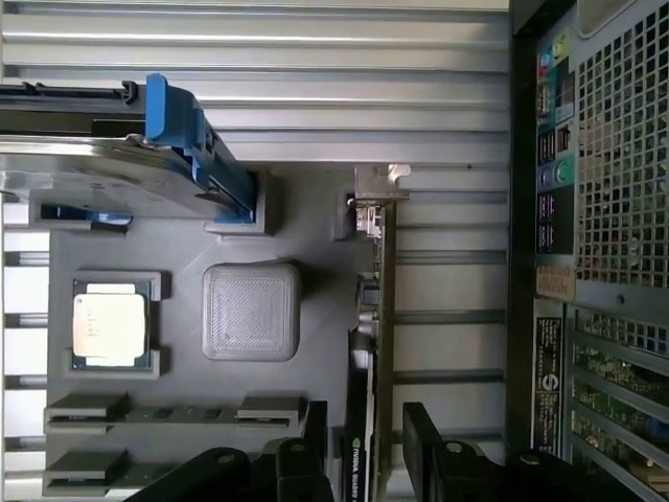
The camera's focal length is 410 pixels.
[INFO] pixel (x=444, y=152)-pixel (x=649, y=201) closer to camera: Pixel (x=649, y=201)
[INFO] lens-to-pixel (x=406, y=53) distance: 27.1 cm
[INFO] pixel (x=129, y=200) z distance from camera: 19.0 cm
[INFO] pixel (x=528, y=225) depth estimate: 25.4 cm
